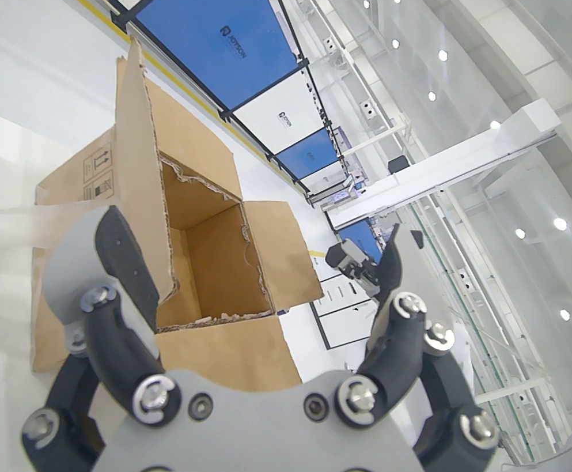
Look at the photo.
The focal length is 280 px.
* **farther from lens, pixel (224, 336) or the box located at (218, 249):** the box located at (218, 249)
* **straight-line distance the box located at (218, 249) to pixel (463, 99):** 259.6 inches
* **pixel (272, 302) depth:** 19.5 inches
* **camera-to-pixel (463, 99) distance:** 211.0 inches
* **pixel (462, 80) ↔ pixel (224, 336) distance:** 268.4 inches
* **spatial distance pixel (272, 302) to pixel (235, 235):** 5.8 inches
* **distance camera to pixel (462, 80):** 207.6 inches
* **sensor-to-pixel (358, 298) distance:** 123.5 inches
